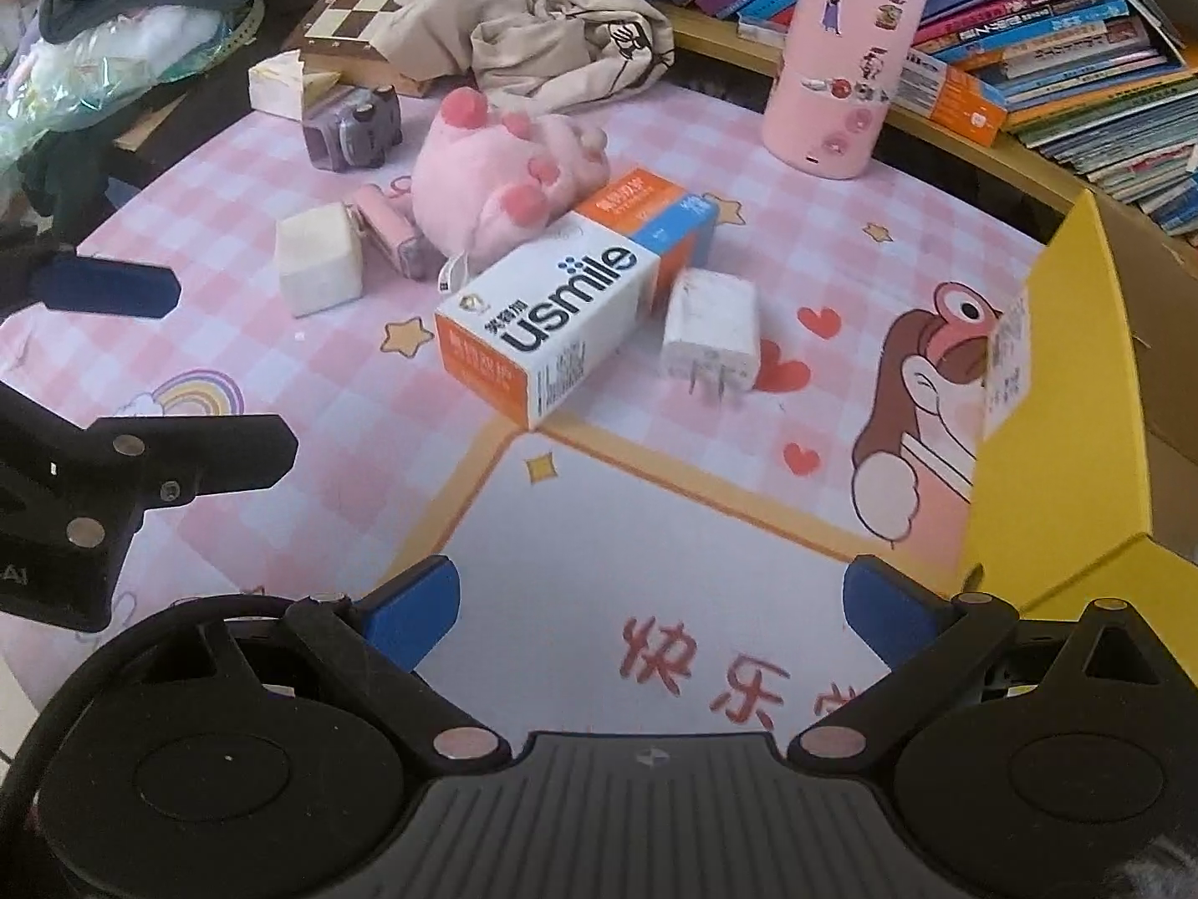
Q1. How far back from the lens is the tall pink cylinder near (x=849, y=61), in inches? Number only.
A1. 13.5

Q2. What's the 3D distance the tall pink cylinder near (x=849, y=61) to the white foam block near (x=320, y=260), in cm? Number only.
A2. 33.7

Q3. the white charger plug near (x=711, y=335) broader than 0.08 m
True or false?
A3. False.

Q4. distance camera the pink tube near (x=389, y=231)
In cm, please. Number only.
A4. 29.4

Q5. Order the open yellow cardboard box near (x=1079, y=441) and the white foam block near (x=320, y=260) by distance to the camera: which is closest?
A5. open yellow cardboard box

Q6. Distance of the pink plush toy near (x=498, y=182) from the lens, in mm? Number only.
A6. 265

